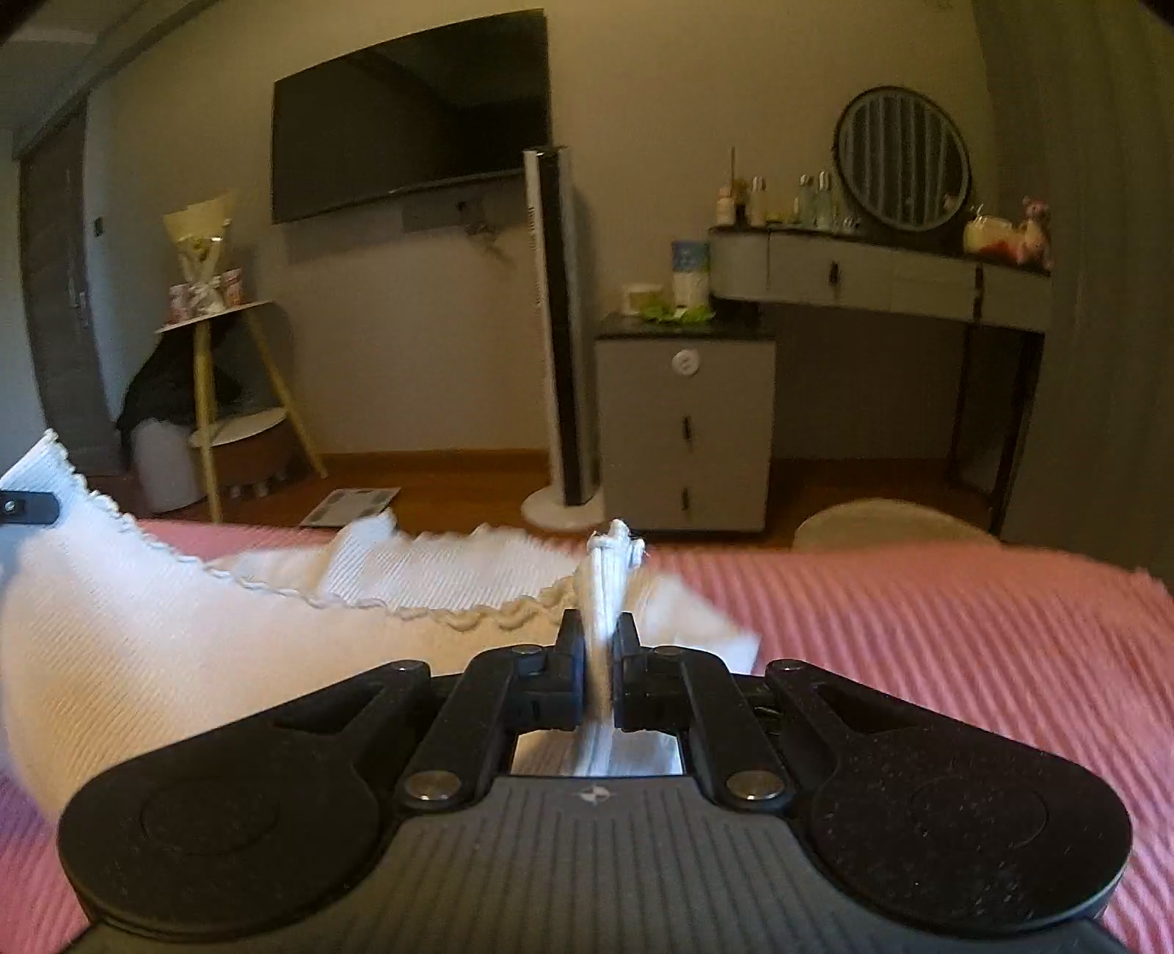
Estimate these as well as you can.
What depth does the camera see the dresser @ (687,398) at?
119.0 cm.
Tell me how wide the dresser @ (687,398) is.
39.5 cm.
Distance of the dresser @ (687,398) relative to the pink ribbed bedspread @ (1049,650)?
100.2 cm.
